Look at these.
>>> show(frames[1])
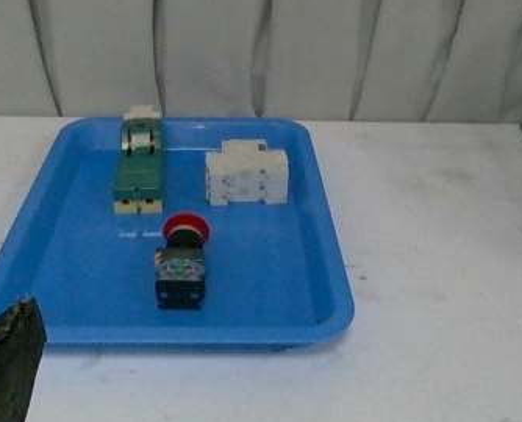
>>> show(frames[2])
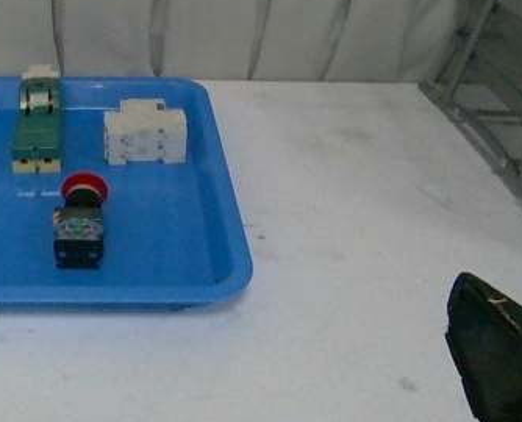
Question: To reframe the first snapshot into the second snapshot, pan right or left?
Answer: right

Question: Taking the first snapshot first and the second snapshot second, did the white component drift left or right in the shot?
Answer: left

